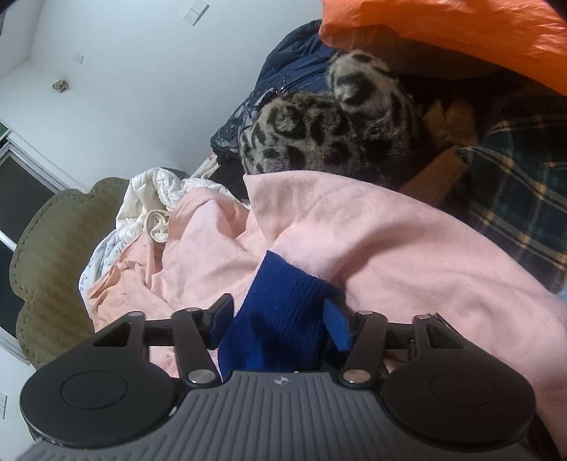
how far is the surface at 456,273 from the surface at 158,162 in real life
217.2 cm.
The surface at 167,286 closer than 20 cm to the lens?
No.
Straight-line distance, the surface at 464,231 to the surface at 167,286?
30.7 cm.
I want to know how far the surface at 158,162 is from the camera.
189.6 cm.
